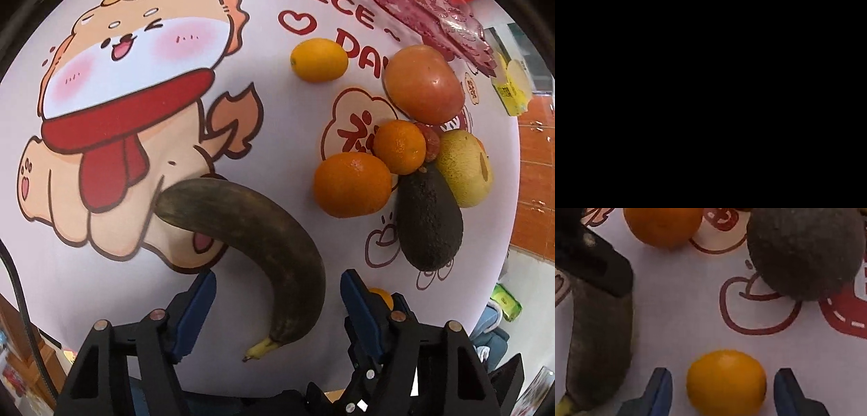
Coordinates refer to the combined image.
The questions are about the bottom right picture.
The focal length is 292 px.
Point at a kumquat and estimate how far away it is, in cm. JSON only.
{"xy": [726, 385], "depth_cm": 11.4}
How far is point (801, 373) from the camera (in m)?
0.138
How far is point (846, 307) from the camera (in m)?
0.148
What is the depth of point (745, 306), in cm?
15.6
